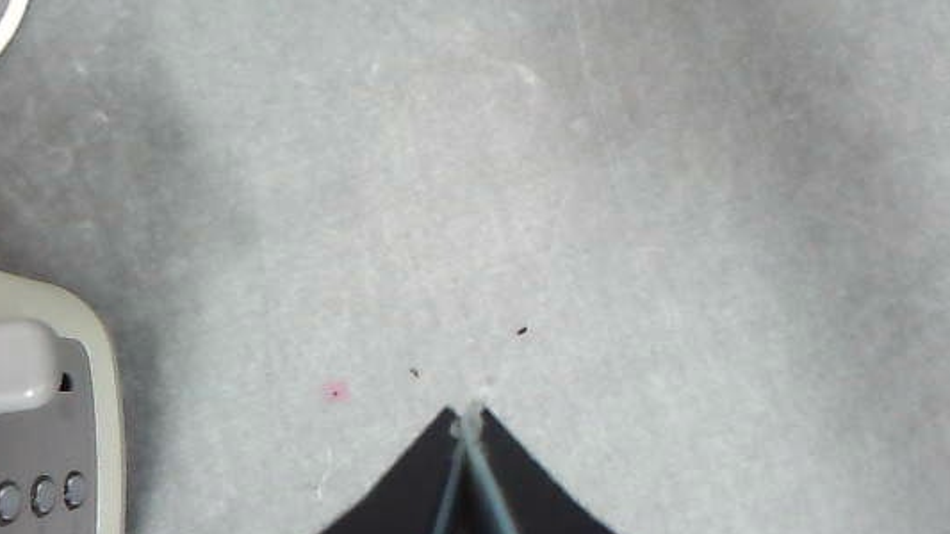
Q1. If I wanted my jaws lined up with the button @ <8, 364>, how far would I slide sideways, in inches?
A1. 5.4 inches left

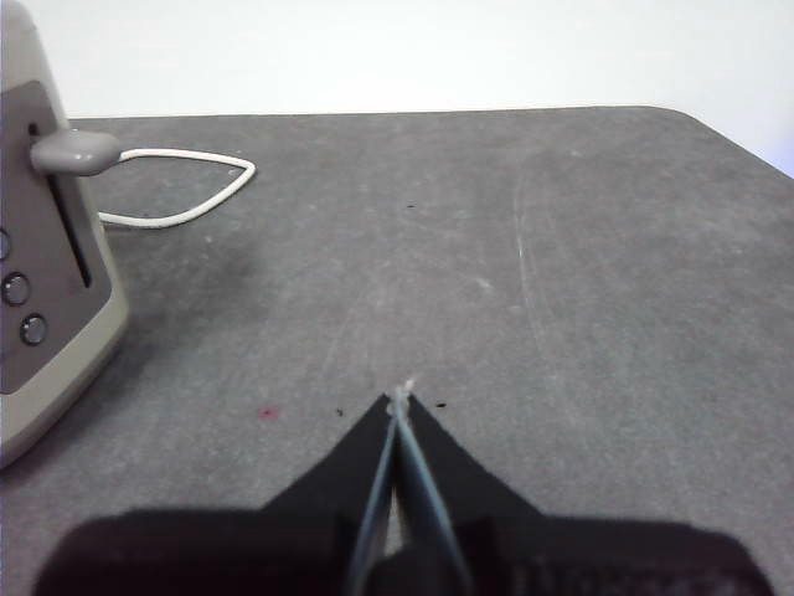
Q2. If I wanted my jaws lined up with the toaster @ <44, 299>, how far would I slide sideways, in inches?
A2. 6.2 inches left

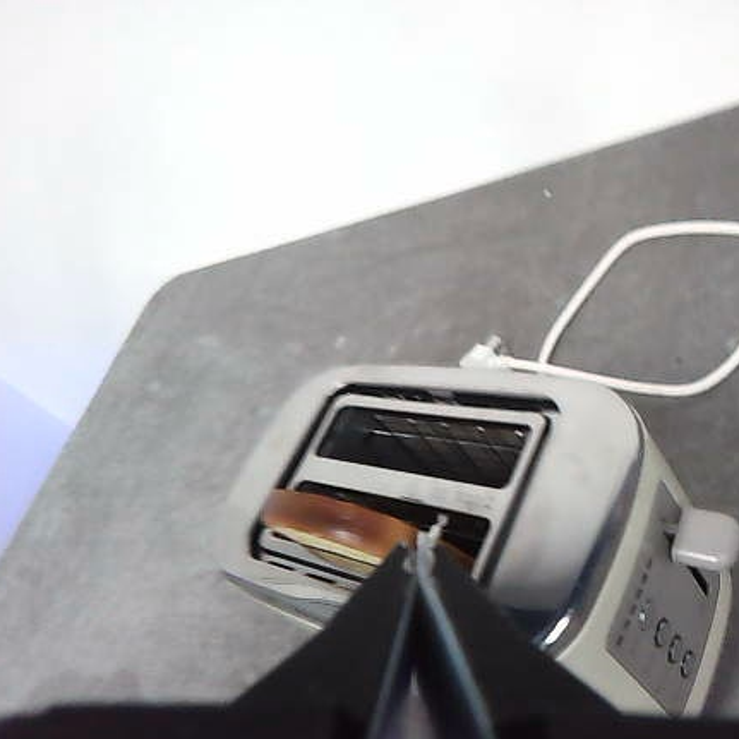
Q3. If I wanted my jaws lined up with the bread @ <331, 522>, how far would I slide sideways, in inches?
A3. 1.9 inches left

